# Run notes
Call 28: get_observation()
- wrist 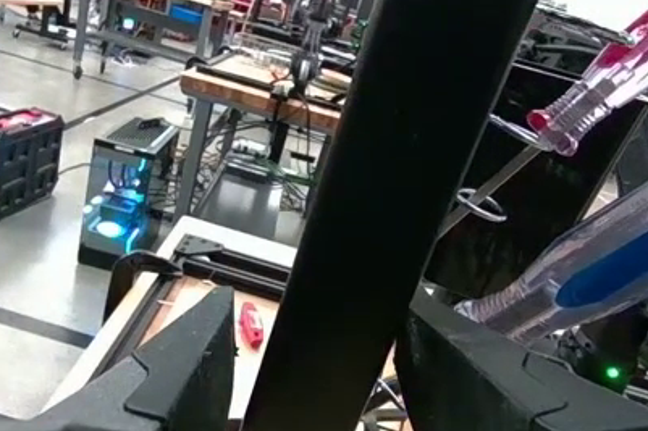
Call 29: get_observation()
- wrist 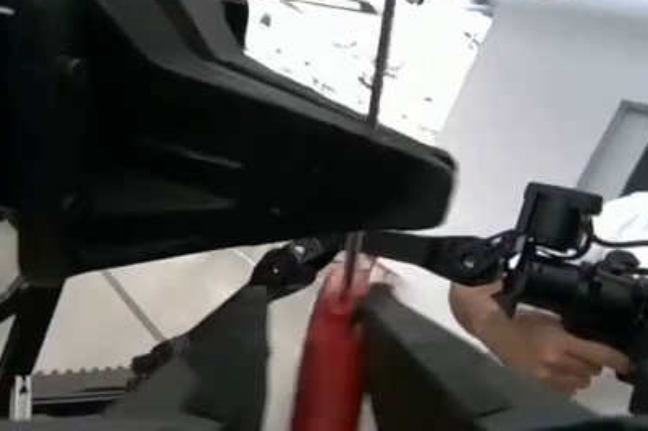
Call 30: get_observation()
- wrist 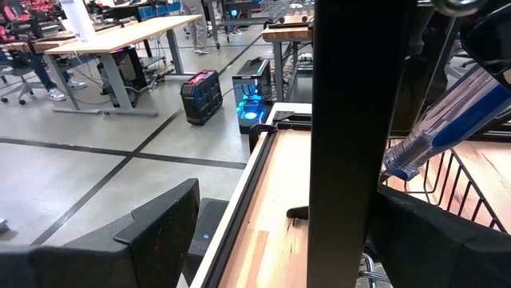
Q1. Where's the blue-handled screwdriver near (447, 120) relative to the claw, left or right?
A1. right

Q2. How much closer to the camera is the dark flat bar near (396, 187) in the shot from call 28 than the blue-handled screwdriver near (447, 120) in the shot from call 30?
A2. 7.5cm

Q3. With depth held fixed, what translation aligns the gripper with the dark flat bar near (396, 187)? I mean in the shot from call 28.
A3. 1.0cm right, 3.2cm up

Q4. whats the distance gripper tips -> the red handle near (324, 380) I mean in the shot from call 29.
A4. 1.6cm

